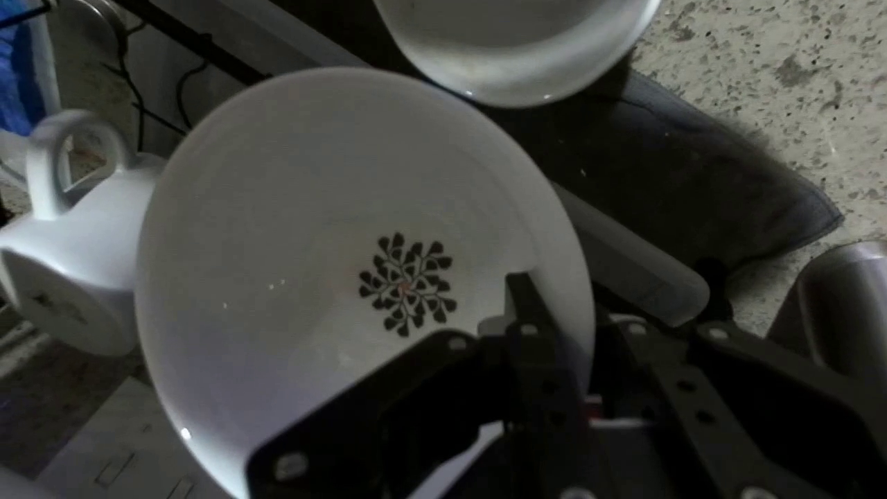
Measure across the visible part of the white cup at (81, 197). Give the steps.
Real size ≈ 14.6 cm
Edges: (60, 339), (95, 114)
Size in the image = sqrt((95 - 60)^2 + (339 - 114)^2) = 228 px
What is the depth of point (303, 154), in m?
0.17
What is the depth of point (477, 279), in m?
0.19
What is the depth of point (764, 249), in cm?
31.6
